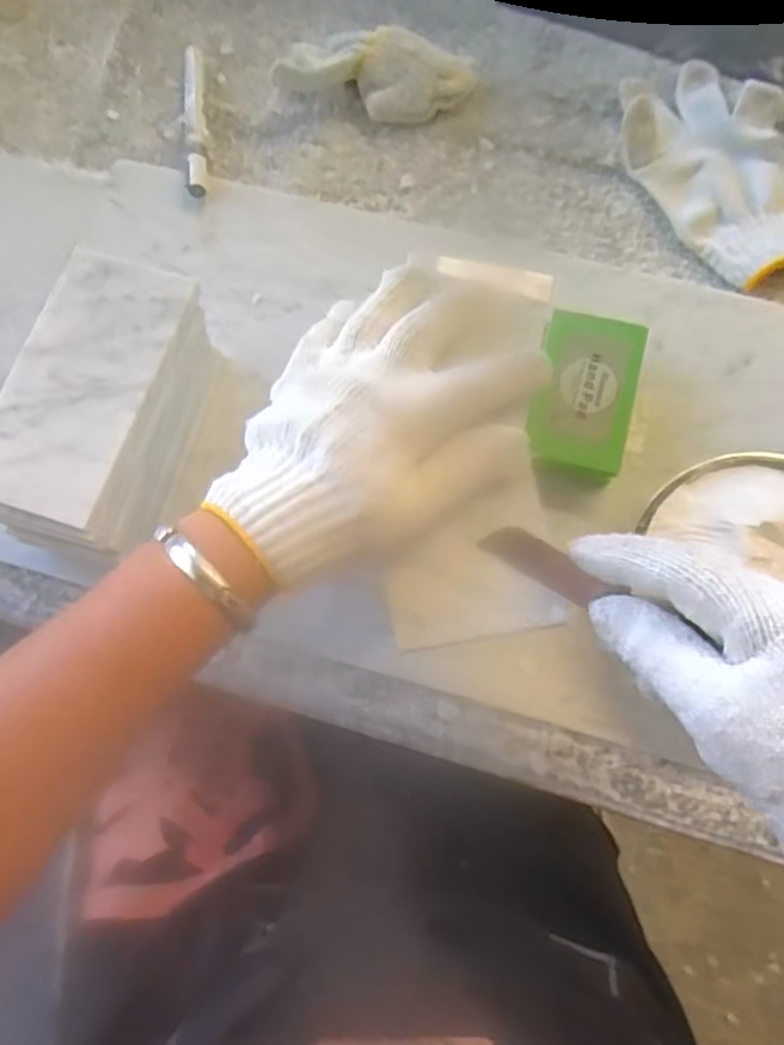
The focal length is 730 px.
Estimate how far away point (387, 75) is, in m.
0.51
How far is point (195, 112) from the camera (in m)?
0.53
